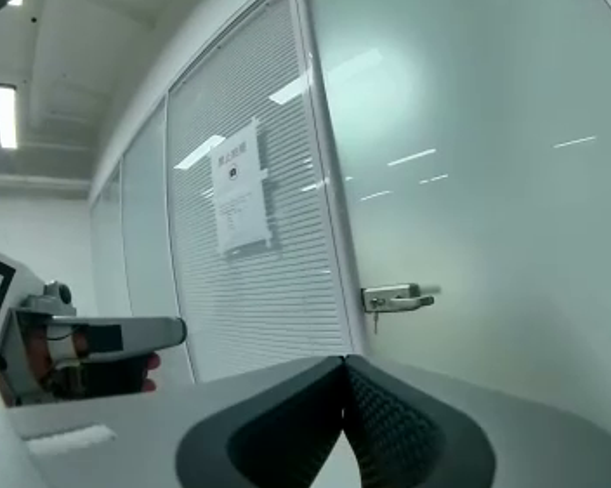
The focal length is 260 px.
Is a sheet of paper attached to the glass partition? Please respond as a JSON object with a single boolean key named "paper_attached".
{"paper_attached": true}
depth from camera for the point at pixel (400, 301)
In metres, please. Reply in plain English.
Depth: 0.665 metres.
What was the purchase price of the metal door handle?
The price of the door handle cannot be determined from the photo.
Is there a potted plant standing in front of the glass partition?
No, there is no potted plant in front of the glass partition.
